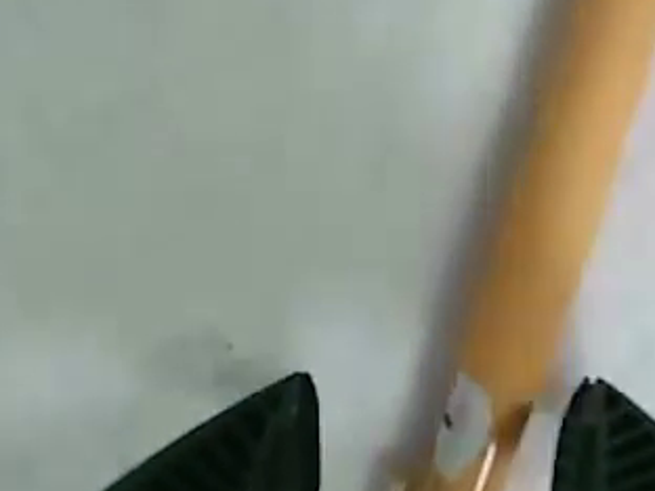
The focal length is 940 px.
The range from the camera to the spot at (328, 311) is 15.4 cm.
A straight line from the pen @ (542, 261) to the spot at (542, 466) would be 4.1 cm long.
The spot at (103, 32) and the spot at (280, 95) are 2.6 cm apart.
From the lens, the pen @ (542, 261) is about 14.5 cm away.
The distance from the camera to the spot at (280, 95) is 14.1 cm.
The actual distance between the spot at (393, 191) and the spot at (43, 99) is close to 5.4 cm.
